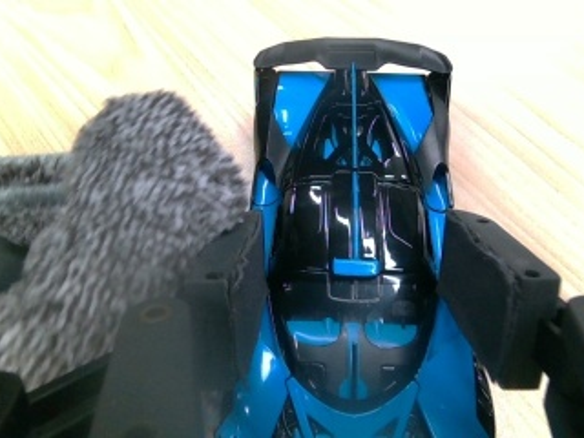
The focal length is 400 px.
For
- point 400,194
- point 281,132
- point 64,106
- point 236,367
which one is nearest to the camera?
point 236,367

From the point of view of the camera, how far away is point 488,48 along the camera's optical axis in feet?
0.612

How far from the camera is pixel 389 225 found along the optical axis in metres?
0.091

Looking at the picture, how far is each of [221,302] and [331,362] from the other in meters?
0.031

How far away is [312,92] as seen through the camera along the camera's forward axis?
0.412 feet

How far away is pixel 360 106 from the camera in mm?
115

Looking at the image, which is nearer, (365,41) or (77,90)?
(365,41)

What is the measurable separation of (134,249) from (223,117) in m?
0.079

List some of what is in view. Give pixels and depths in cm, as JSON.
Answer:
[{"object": "cloth", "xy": [115, 229], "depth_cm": 12.8}, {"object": "car", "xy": [354, 265], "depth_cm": 8.6}]

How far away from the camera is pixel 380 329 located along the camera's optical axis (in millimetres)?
85

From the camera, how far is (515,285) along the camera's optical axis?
6.4 cm

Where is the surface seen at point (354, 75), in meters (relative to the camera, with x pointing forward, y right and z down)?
(0.124, 0.020, -0.045)

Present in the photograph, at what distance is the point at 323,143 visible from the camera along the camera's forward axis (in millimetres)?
108

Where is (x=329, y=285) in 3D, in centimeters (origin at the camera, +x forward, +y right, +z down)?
(8.7, 0.8, 1.5)

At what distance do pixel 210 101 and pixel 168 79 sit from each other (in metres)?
0.025

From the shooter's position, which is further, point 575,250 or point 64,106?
point 64,106

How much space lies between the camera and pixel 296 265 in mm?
91
